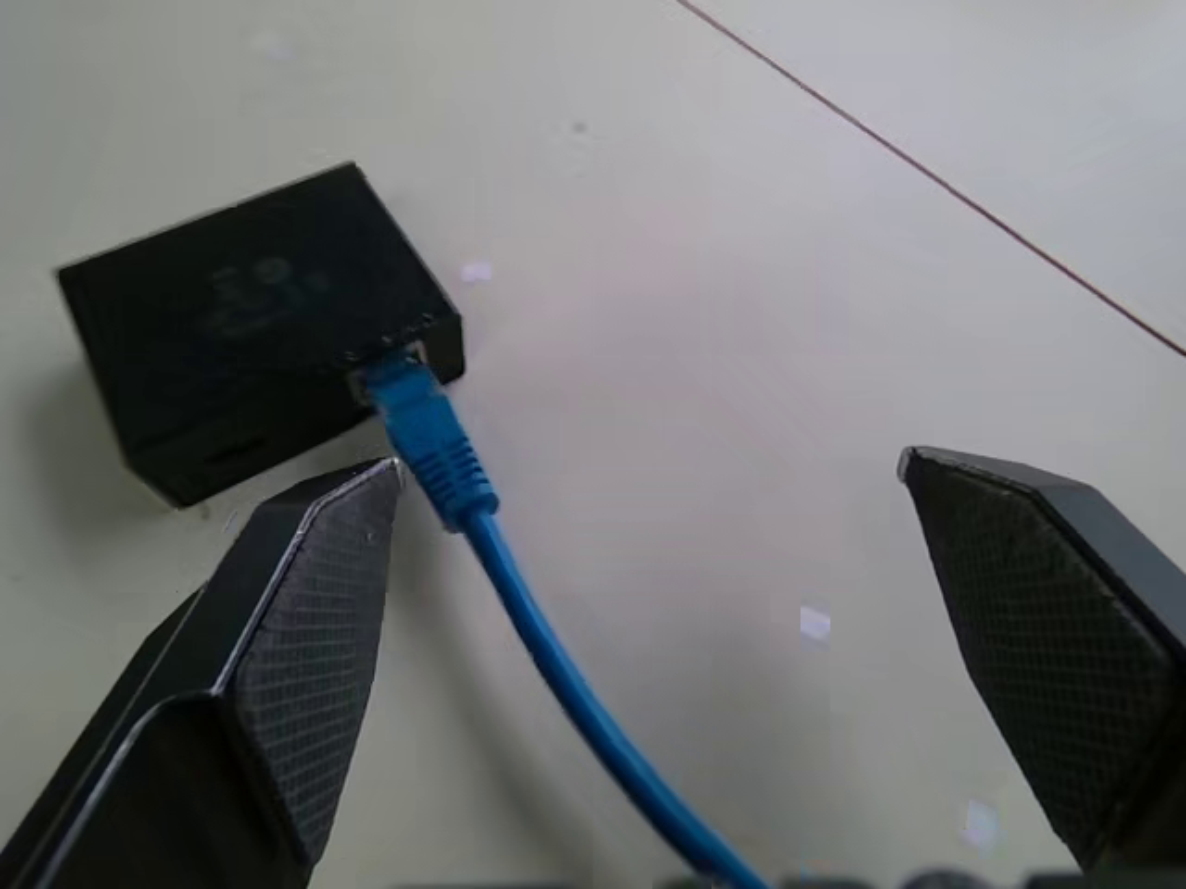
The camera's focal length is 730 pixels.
### I'm curious how wide the small black box is.
A. 1.5 cm
B. 6.0 cm
C. 3.0 cm
B. 6.0 cm

### What distance is the small black box from the camera at?
A. 21.6 cm
B. 13.0 cm
C. 7.8 cm
B. 13.0 cm

